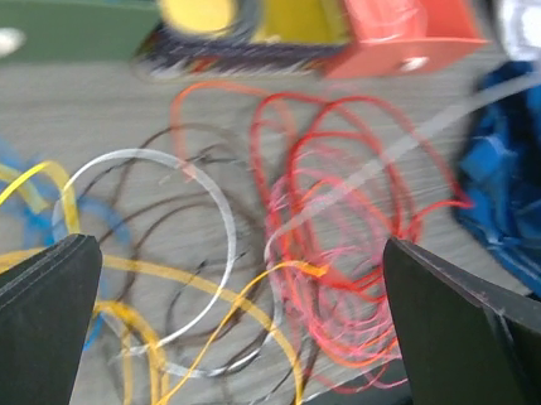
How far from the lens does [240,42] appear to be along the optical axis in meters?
0.33

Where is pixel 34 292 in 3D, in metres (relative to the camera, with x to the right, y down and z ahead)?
(-0.050, 0.019, 0.104)

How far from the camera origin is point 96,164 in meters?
0.31

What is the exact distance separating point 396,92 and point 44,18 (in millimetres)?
352

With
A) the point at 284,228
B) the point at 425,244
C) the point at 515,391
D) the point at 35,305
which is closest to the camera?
the point at 515,391

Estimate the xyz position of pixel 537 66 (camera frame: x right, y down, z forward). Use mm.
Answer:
(399, -204, 745)

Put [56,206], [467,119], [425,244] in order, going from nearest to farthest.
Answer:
[56,206], [425,244], [467,119]

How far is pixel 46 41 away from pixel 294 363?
26.7 cm

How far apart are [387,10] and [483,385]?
0.51 m

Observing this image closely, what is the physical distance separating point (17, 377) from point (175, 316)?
0.727 ft

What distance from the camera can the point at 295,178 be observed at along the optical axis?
0.40 metres

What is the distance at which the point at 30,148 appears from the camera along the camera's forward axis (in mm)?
290

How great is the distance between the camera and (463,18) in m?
0.52

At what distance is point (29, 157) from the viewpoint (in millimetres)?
288

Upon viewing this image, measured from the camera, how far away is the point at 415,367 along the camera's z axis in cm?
12.6

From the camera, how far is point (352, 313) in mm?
394

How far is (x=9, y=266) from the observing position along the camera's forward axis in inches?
10.50

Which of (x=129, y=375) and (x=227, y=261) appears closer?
(x=129, y=375)

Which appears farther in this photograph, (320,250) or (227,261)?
(320,250)

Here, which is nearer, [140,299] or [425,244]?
[140,299]

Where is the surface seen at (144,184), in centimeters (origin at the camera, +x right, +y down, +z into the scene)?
(-8.3, -1.2, 32.5)

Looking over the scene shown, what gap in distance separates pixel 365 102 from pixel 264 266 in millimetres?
207

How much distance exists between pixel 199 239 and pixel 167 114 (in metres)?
0.09
